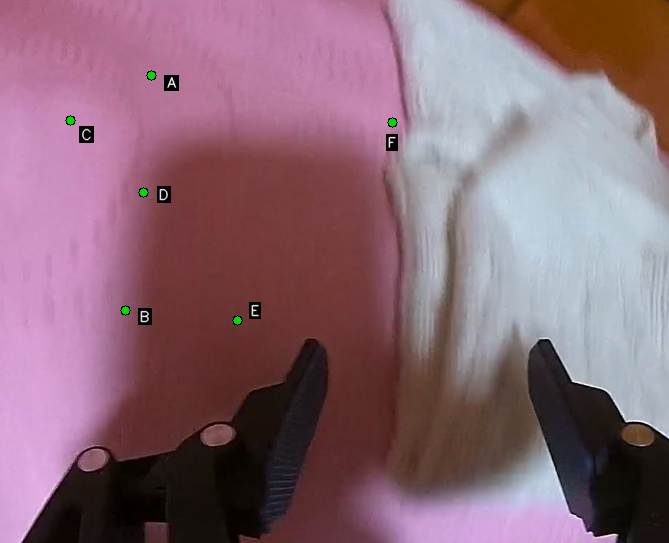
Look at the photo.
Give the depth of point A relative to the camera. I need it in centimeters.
14.7
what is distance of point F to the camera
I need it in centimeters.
20.1
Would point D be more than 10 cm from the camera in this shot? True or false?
true
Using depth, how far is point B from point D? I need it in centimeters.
3.8
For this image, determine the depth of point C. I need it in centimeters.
12.4
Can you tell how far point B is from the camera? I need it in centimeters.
11.3
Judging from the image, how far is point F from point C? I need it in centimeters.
14.1
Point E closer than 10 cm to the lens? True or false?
false
